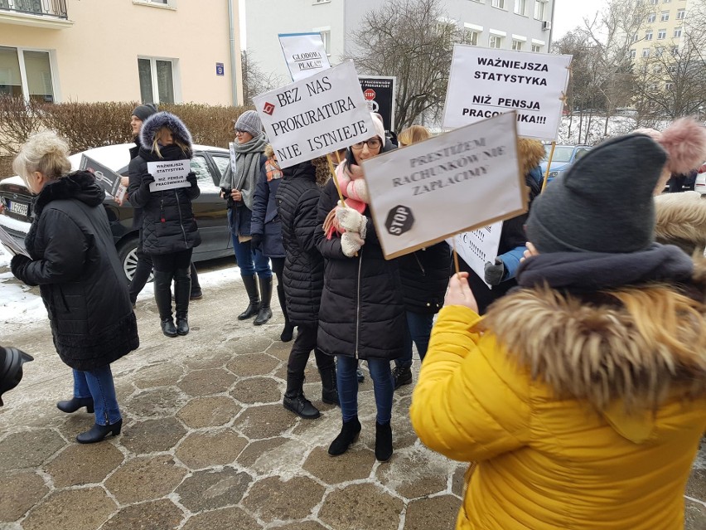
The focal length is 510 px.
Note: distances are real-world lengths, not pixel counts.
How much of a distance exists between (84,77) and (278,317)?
1380cm

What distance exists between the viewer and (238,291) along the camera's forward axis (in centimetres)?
655

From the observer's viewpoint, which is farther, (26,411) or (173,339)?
(173,339)

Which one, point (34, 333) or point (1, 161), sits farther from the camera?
point (1, 161)

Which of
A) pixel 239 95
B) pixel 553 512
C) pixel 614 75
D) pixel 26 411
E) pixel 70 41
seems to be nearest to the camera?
pixel 553 512

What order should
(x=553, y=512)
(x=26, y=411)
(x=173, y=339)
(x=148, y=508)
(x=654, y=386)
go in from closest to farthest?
(x=654, y=386), (x=553, y=512), (x=148, y=508), (x=26, y=411), (x=173, y=339)

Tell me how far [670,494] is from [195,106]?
1414 cm

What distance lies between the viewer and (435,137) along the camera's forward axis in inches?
68.6

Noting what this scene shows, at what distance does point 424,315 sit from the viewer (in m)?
3.62

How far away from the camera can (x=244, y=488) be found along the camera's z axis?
9.45 feet

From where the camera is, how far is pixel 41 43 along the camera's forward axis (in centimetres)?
1473

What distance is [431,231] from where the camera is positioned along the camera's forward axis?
182 centimetres

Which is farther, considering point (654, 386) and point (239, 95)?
point (239, 95)

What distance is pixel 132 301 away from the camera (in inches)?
225

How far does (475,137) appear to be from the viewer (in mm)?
1778

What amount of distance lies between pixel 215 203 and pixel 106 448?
426 cm

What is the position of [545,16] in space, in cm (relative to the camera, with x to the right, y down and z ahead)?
(1413, -1823, 3766)

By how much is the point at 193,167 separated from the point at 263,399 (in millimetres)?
4309

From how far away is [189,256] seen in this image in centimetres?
517

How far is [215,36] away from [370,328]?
59.3 feet

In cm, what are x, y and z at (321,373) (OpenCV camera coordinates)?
(-24, 81, 383)

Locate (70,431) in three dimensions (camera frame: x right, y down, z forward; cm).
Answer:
(-190, 112, 345)

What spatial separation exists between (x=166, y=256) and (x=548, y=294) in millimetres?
4410
